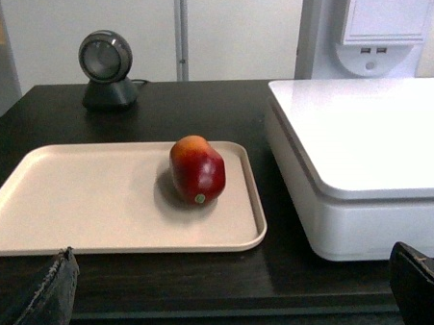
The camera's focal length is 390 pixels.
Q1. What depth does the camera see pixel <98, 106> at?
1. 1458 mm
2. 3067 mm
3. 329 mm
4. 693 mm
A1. 4

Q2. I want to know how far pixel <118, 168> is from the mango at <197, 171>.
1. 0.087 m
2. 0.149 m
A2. 2

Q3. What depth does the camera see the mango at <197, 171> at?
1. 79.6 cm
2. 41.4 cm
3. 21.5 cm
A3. 2

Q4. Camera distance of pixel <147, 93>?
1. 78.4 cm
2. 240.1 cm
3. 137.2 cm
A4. 1

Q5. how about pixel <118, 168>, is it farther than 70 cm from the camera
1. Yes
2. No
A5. 2

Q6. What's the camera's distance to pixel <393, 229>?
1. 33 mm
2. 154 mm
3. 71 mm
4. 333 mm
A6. 4

